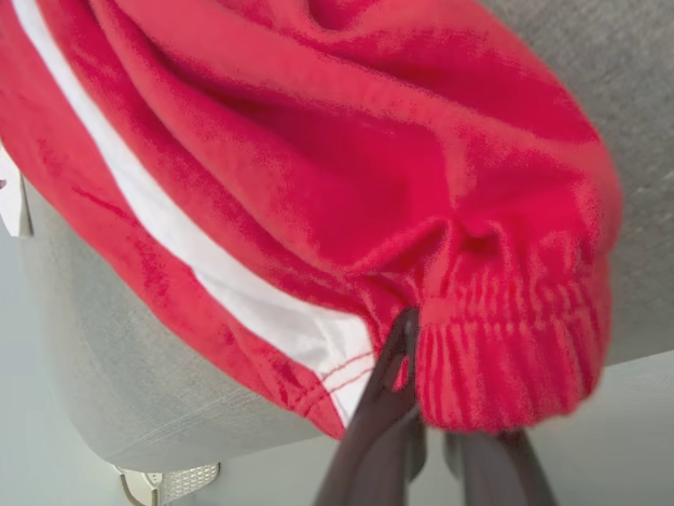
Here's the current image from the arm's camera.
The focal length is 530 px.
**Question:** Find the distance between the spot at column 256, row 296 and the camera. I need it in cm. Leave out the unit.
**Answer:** 13.0

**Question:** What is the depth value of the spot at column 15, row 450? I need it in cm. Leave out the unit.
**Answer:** 114.1

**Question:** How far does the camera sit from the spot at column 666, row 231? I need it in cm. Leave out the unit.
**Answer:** 8.5

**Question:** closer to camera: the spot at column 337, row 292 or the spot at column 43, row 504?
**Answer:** spot at column 337, row 292

